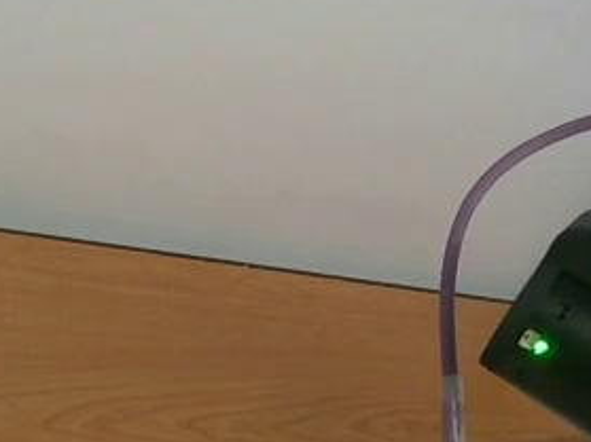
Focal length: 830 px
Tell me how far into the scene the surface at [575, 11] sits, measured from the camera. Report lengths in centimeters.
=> 75.6
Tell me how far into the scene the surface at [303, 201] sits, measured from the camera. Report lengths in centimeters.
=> 78.0
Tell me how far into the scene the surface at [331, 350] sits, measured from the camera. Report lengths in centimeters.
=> 70.9
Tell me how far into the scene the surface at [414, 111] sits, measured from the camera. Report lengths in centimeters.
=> 76.0
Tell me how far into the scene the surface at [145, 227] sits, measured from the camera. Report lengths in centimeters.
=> 73.3
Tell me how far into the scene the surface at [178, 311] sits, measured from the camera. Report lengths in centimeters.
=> 65.8
